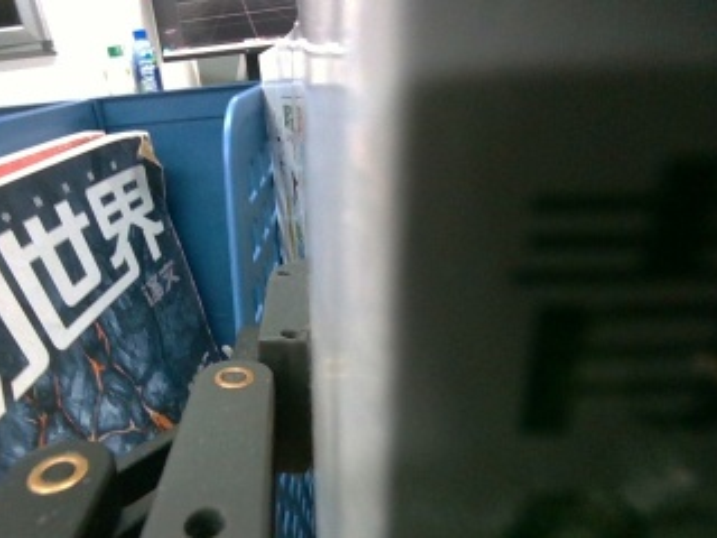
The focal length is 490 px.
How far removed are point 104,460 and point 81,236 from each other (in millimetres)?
121

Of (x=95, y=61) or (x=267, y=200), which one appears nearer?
(x=267, y=200)

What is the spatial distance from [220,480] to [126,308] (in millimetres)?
140

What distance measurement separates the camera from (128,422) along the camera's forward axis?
0.168 meters

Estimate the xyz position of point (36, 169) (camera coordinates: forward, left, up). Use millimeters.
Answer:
(146, 103, 32)

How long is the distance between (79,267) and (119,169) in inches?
1.89

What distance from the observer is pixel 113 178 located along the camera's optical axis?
0.596 feet

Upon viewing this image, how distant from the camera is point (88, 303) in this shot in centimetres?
15.9

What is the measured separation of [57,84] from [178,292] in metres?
1.329

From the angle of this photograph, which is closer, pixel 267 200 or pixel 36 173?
pixel 36 173

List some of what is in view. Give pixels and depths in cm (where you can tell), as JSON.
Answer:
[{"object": "blue divider", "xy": [225, 191]}, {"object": "dark-covered magazine", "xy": [7, 337], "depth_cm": 12.5}, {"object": "white magazine", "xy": [567, 279]}]

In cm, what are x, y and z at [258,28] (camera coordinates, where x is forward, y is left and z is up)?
(154.7, 32.5, 78.1)

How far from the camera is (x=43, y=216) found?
14.5cm

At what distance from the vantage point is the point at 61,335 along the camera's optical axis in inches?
5.70

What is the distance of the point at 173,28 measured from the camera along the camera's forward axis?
1.539 m

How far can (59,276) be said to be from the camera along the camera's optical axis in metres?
0.148

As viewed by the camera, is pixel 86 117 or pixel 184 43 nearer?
pixel 86 117

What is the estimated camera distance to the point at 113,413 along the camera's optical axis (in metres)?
0.160
